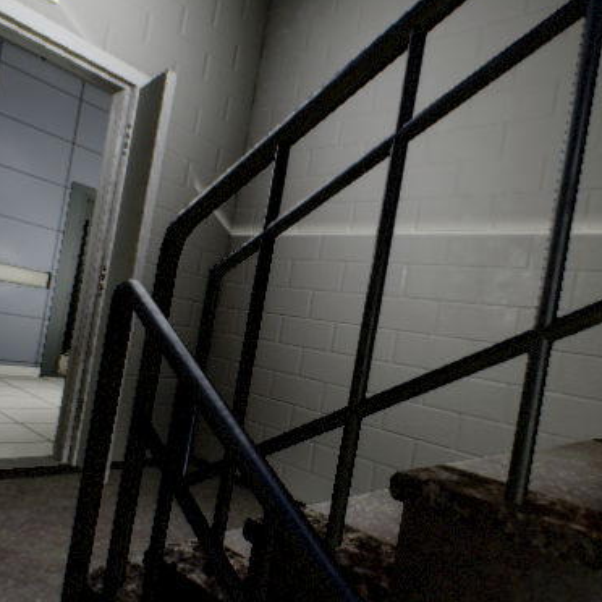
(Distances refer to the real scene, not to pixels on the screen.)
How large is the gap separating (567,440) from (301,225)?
6.10 feet

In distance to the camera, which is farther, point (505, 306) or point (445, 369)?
point (505, 306)

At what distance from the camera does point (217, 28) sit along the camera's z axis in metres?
3.38

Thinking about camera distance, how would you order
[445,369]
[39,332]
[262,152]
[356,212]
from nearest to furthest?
[445,369]
[262,152]
[356,212]
[39,332]

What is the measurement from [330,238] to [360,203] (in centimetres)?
26

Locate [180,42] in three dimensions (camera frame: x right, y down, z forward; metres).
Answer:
(-0.68, -1.48, 3.19)

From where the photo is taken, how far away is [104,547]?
1891mm

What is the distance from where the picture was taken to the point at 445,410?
7.57ft

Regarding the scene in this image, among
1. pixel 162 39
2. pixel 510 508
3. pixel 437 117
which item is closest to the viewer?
pixel 510 508

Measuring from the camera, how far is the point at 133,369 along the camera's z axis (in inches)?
121

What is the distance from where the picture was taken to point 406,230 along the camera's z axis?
2.62 meters

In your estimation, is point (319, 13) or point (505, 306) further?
point (319, 13)

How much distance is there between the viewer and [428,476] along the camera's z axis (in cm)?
77

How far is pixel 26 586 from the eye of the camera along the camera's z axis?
1.56 meters

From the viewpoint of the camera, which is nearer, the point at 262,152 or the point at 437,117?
the point at 437,117

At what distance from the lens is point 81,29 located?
2.78 m

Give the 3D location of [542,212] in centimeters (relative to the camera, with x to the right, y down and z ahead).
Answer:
(104, -37, 218)

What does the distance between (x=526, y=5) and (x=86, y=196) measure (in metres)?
5.08

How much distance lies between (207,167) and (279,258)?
75 centimetres

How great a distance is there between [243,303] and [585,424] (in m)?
2.10

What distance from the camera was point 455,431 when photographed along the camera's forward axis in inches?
88.9

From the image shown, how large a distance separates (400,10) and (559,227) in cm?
263

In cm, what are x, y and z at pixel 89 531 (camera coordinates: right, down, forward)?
(-50, 55, 122)
